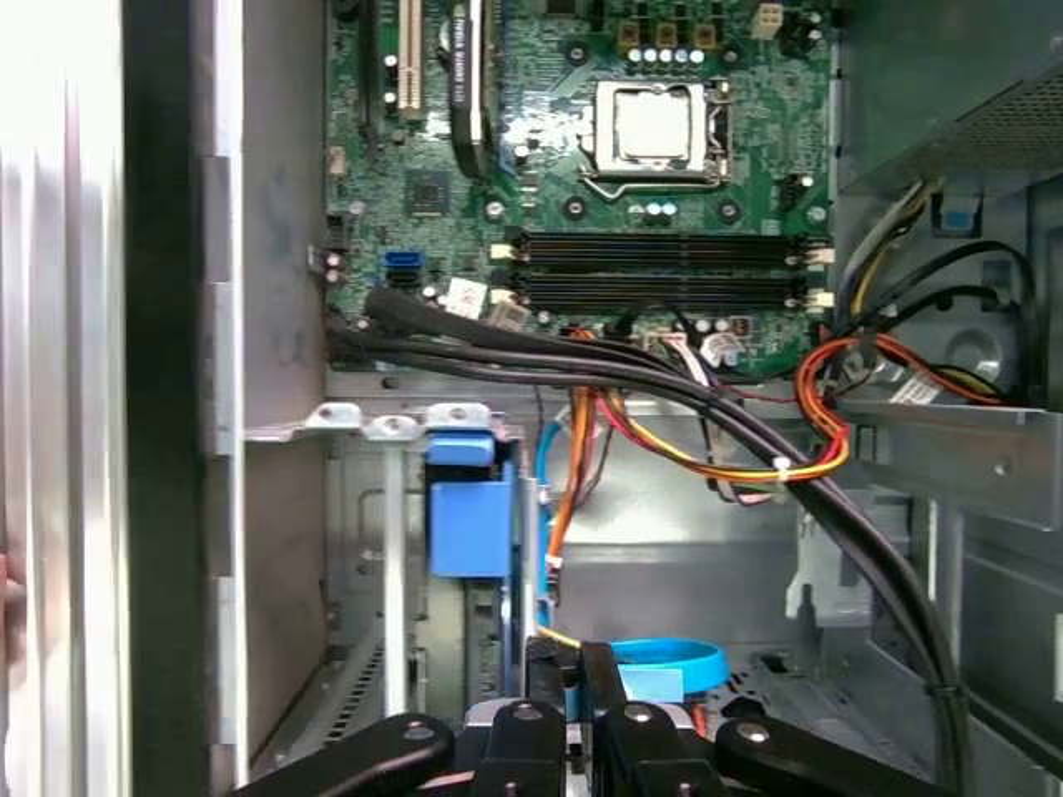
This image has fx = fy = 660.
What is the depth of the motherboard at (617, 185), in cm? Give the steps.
True span ≈ 24.3 cm
Opposite edges: (327, 180), (827, 189)
Span in pixels = √((827 - 327)² + (189 - 180)²) = 500 px
Distance from the camera = focal length · true span / span in pixels = 660 · 24.3 / 500 = 32.1 cm
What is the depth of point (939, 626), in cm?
21.1
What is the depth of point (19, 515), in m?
0.331
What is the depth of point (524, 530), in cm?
19.3
